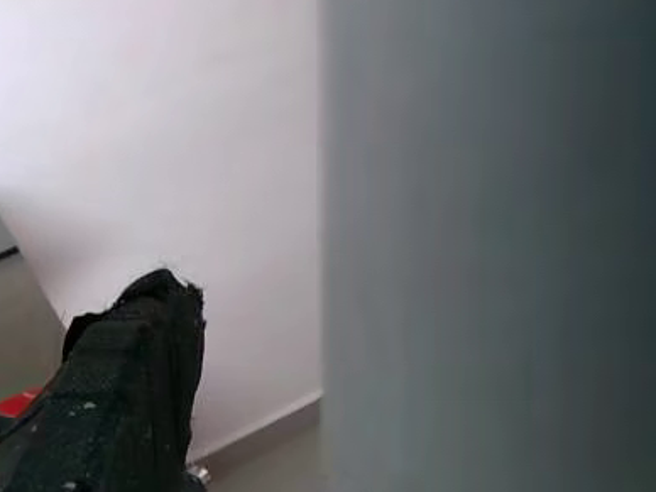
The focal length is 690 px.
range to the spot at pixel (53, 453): 6.6cm
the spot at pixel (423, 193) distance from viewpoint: 5.4cm
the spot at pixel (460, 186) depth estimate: 5.2cm
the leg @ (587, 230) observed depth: 5.1cm
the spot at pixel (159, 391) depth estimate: 8.2cm
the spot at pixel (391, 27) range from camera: 5.3cm
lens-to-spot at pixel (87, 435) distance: 6.8cm
